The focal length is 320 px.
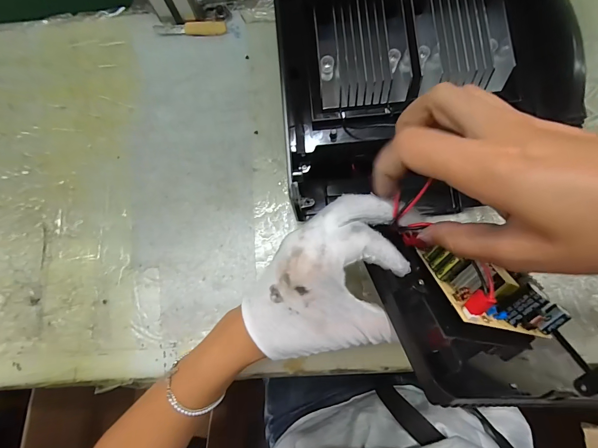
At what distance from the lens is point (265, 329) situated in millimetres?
209

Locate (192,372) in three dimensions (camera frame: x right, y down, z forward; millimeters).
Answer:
(-81, 113, 243)

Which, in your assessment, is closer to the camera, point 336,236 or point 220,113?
point 336,236

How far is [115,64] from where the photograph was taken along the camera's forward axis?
1.229 ft

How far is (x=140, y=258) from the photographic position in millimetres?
339

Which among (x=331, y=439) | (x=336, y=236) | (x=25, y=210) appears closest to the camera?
(x=336, y=236)

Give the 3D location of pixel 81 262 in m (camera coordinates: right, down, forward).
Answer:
(-0.236, 0.042, 0.346)

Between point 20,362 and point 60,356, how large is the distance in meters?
0.043

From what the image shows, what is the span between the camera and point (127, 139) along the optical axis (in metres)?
0.361

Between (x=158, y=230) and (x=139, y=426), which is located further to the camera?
(x=158, y=230)

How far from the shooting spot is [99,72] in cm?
37.6

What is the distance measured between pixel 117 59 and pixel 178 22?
0.280 ft

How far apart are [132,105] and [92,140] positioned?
0.199 feet

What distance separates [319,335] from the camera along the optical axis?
199mm

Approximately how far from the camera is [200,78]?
368mm

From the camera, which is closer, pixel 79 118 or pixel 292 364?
pixel 292 364

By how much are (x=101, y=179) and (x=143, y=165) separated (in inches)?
1.93

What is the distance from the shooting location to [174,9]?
1.139ft

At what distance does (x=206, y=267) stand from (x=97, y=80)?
26.1 centimetres

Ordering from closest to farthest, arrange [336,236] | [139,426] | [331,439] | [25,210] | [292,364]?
[336,236] → [139,426] → [292,364] → [25,210] → [331,439]

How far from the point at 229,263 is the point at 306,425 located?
266mm

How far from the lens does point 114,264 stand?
341 millimetres

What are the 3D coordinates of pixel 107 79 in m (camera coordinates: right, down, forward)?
(-0.226, -0.171, 0.376)
